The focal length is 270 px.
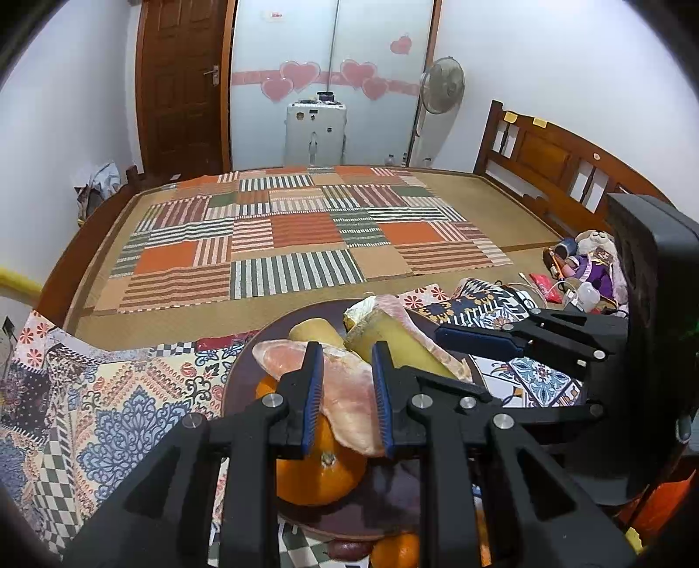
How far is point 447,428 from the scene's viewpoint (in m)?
0.07

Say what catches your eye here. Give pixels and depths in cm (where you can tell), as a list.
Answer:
- dark round plate (245,385): 17.4 cm
- pink wrapped pomelo segment (349,406): 12.0 cm
- orange (319,476): 10.5 cm
- patchwork mat (284,244): 66.2 cm
- patterned cloth (131,406)

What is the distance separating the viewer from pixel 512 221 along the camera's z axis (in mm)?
999

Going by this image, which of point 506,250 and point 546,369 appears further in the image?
point 506,250

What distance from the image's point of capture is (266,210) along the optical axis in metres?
0.79

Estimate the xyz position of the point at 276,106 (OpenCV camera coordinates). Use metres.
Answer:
(-0.517, -1.223, 1.535)

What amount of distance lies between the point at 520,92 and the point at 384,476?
68.22 inches

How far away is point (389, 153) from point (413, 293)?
1823 mm

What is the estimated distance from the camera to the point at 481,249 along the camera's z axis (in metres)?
0.77

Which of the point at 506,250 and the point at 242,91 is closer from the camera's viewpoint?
the point at 506,250

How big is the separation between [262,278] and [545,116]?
4.966 feet

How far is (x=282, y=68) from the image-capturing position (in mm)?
1361

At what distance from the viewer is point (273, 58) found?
1.29m

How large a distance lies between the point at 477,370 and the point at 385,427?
0.499 ft

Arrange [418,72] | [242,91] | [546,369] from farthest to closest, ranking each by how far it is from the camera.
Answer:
1. [418,72]
2. [242,91]
3. [546,369]

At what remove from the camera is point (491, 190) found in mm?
1295

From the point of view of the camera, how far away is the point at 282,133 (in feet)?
5.53

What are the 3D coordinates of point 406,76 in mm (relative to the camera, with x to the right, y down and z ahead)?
(435, -1601, 1618)
